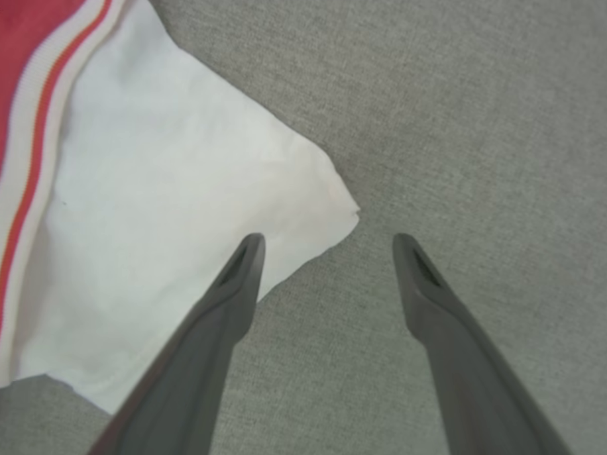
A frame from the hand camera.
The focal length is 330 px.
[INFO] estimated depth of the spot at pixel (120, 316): 137 mm
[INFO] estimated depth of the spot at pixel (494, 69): 137 mm
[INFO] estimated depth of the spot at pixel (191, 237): 134 mm
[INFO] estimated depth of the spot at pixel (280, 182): 132 mm
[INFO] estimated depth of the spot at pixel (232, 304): 83 mm
